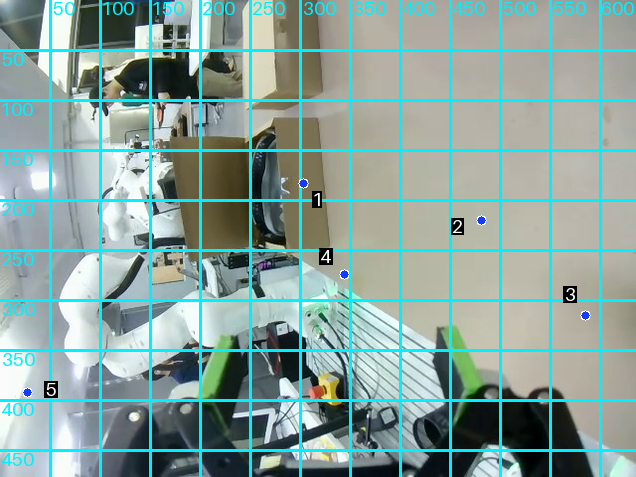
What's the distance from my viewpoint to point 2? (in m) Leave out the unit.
0.352
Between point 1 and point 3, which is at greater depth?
point 1
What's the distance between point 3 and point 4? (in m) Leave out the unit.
0.428
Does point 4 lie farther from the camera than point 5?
no
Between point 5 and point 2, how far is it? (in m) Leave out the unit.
3.406
